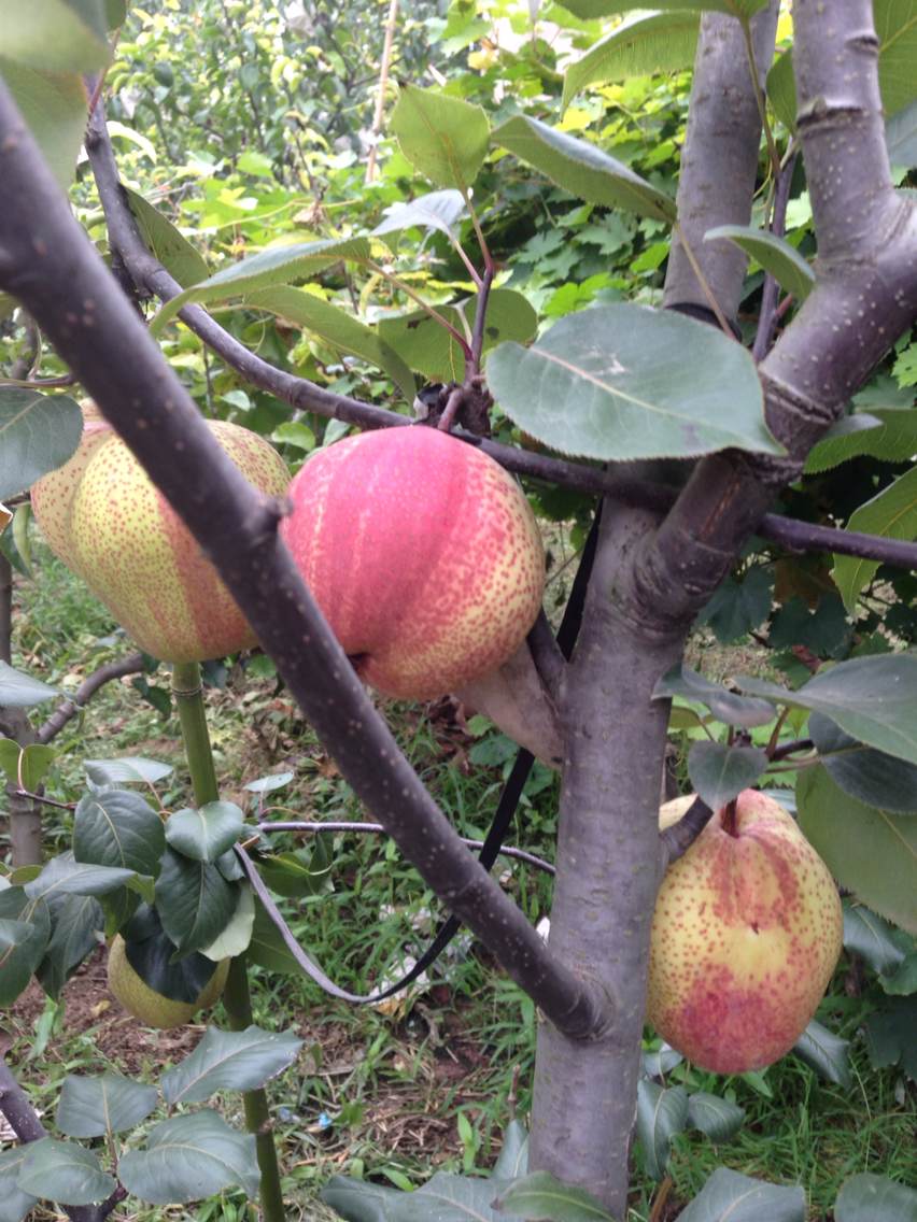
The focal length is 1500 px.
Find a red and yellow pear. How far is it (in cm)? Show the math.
Position in the image: (743, 939)
Endpoints: (718, 1070), (766, 797)
Apparent span = √((766 − 718)² + (1070 − 797)²) = 277 px
Actual span ≈ 10.5 cm
Distance from the camera = focal length × actual span ÷ apparent span = 1500 × 10.5 ÷ 277 = 56.9 cm
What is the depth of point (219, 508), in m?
0.345
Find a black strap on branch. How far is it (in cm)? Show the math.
Position in the image: (493, 834)
Endpoints: (328, 991), (600, 503)
Apparent span = √((600 − 328)² + (991 − 503)²) = 559 px
Actual span ≈ 20.6 cm
Distance from the camera = focal length × actual span ÷ apparent span = 1500 × 20.6 ÷ 559 = 55.3 cm
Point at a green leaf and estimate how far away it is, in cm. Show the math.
Position in the image: (634, 387)
Endpoints: (487, 373), (761, 400)
Apparent span = √((761 − 487)² + (400 − 373)²) = 275 px
Actual span ≈ 8.1 cm
Distance from the camera = focal length × actual span ÷ apparent span = 1500 × 8.1 ÷ 275 = 44.2 cm
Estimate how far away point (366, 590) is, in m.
0.495
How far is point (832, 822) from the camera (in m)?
0.563
